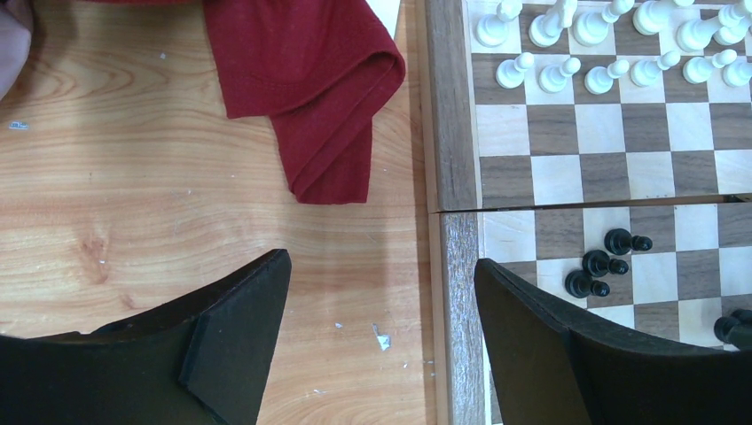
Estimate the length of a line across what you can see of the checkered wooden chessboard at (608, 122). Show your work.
Actual size ≈ 10.0 cm
Endpoints: (608, 34), (608, 200)
Size in the image = 200 - 34 = 166 px
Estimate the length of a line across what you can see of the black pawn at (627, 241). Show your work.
Actual size ≈ 2.5 cm
Endpoints: (604, 241), (651, 241)
Size in the image = 651 - 604 = 47 px
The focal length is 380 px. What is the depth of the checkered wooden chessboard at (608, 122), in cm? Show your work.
Depth = focal length * actual size / size in the image = 380 * 10.0 / 166 = 22.9 cm
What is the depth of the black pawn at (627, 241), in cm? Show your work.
Depth = focal length * actual size / size in the image = 380 * 2.5 / 47 = 20.2 cm
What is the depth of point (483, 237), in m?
0.211
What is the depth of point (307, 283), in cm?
22.4
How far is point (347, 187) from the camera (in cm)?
22.2
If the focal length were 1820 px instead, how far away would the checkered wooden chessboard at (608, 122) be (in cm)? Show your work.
Depth = focal length * actual size / size in the image = 1820 * 10.0 / 166 = 109.6 cm
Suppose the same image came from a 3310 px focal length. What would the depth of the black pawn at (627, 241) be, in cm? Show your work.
Depth = focal length * actual size / size in the image = 3310 * 2.5 / 47 = 176.1 cm
